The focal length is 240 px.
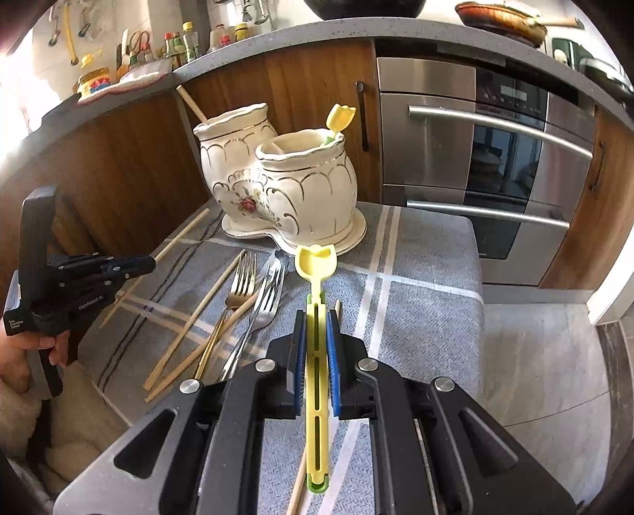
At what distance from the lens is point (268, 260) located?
0.267 m

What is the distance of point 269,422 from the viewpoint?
0.462 feet

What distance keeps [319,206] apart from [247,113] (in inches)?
4.46

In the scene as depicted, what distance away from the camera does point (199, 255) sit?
29.2 centimetres

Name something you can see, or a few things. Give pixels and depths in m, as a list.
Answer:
- gold fork (239, 285): 0.242 m
- steel oven (487, 158): 0.394 m
- yellow tulip spoon (316, 261): 0.147 m
- grey striped cloth (428, 285): 0.206 m
- yellow tulip-shaped utensil (339, 118): 0.171 m
- white ceramic utensil holder (285, 185): 0.187 m

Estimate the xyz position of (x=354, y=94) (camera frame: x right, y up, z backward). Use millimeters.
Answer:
(77, 321, -391)

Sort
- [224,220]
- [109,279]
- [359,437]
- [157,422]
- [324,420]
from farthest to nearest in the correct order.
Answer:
1. [224,220]
2. [109,279]
3. [359,437]
4. [324,420]
5. [157,422]

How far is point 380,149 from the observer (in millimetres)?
463

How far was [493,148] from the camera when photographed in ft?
1.224

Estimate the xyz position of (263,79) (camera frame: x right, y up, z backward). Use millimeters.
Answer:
(-106, 375, -400)

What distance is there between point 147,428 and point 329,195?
0.189 m

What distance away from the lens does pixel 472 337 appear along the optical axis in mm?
160

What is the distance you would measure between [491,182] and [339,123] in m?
0.464

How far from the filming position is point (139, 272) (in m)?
0.201

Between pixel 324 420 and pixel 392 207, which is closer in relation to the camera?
pixel 324 420

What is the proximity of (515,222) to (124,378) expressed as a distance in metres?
0.801

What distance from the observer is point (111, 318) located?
0.229 meters

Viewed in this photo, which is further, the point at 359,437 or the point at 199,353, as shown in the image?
the point at 199,353
